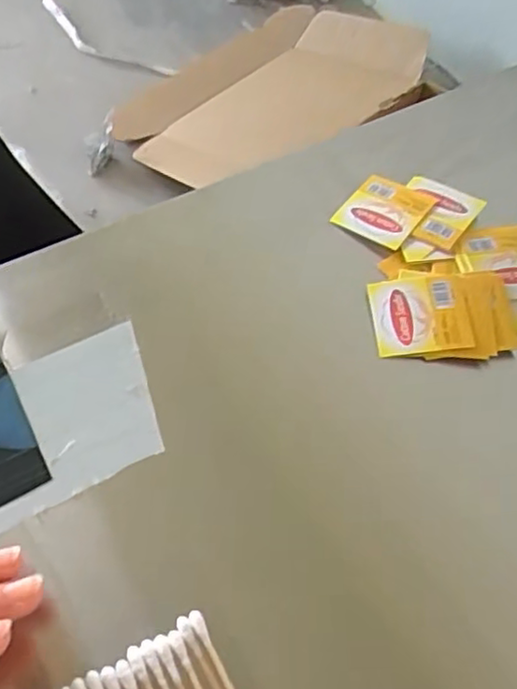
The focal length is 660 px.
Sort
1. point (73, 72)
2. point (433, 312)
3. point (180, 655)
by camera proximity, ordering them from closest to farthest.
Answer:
point (180, 655) → point (433, 312) → point (73, 72)

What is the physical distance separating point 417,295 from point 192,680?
19.4 centimetres

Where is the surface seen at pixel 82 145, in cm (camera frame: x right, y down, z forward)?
(-26.7, -30.2, 100.3)

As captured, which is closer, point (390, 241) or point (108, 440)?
point (108, 440)

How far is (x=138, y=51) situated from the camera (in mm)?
1116

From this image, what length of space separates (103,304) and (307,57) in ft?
3.118

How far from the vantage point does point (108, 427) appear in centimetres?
28.2

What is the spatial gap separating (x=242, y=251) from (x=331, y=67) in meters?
0.801

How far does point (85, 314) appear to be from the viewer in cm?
31.5

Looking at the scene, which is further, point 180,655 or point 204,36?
point 204,36

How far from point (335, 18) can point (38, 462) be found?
3.453 ft

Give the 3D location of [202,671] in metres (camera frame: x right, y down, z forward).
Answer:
(-0.020, 0.116, 0.233)

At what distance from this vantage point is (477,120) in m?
0.378

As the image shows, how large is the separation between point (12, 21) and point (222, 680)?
4.866 feet

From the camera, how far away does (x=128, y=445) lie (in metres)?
0.279

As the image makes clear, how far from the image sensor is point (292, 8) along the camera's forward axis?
1.188 m

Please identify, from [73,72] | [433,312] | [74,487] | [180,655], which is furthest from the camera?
[73,72]

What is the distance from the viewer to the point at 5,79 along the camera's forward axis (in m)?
1.098

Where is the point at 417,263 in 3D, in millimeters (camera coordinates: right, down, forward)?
(78, -40, 332)

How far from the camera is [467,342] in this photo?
0.308 metres

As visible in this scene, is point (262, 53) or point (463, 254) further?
point (262, 53)

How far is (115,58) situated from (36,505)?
1.018 m

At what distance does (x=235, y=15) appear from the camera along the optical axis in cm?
118.3
